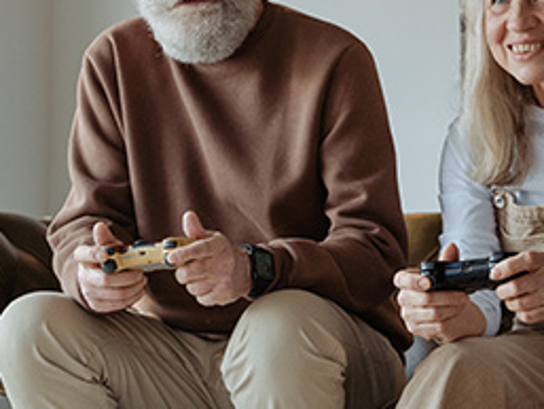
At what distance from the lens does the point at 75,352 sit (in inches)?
80.4

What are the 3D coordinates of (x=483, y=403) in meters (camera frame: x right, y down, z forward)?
(0.26, 0.24, 1.81)

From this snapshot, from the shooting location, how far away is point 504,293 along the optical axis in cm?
170

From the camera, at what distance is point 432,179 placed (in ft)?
16.7

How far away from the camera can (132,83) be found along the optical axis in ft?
7.63

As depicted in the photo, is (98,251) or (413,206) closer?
(98,251)

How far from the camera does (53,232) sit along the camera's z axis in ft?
7.46

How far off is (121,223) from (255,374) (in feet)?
1.49

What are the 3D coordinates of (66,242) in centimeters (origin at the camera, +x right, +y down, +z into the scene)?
(-30, 6, 222)

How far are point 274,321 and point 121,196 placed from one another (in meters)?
0.46

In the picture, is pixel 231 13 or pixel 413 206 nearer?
pixel 231 13

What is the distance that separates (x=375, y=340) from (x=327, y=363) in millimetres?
177

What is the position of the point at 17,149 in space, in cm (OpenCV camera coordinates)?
(-92, -20, 550)

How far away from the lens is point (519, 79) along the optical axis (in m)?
2.08

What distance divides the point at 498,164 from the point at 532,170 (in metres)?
0.06

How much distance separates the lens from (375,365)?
2084mm

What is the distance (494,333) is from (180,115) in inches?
24.4

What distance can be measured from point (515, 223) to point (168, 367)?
528 mm

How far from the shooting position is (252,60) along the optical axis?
2.29 metres

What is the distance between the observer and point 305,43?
2.27 metres
